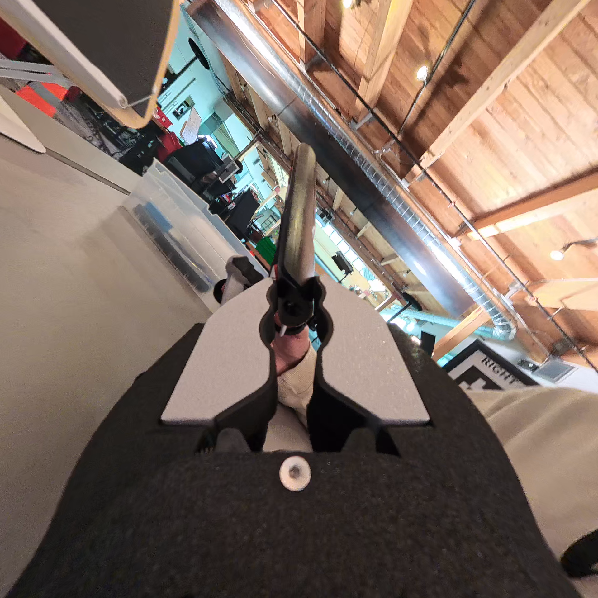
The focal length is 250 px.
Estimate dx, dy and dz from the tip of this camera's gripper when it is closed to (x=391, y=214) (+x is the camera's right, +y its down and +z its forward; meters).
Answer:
(1.569, -1.436, 4.131)

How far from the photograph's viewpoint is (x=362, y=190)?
4.251 metres

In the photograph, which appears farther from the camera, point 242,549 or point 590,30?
point 590,30

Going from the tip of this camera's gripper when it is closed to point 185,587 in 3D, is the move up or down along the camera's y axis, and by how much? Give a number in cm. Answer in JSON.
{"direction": "down", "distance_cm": 5.2}

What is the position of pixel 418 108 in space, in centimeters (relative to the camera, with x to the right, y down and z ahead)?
(158.1, -251.7, 332.1)

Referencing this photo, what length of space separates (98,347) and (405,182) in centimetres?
458.8

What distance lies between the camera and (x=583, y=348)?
380.2 cm

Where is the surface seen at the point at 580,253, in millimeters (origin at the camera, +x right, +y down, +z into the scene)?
(3263, -529, 2909)

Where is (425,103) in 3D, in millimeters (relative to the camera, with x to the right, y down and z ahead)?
(1612, -2478, 3186)

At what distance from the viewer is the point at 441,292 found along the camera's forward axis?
4408 millimetres

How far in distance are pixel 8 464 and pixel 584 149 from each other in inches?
144.30

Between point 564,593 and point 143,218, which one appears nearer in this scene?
point 564,593

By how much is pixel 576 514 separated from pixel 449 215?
4610 millimetres

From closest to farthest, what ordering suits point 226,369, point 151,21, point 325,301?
point 226,369 < point 325,301 < point 151,21

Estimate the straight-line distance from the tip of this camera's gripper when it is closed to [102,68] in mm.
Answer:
393

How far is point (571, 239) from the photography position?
2.879 metres

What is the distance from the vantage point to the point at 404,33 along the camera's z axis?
109.03 inches

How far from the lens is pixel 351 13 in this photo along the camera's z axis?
3.128 metres

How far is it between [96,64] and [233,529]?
465mm

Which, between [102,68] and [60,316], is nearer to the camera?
[60,316]

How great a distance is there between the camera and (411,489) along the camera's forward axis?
0.153 feet

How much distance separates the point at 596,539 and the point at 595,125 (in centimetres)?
327.9

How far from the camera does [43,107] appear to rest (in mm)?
1339

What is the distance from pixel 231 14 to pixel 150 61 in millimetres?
5327

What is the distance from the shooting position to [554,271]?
3.373m

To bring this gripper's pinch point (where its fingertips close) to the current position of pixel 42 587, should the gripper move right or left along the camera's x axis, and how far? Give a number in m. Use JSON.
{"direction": "left", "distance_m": 0.039}

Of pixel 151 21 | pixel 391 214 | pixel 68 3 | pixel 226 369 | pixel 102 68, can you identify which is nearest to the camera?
pixel 226 369
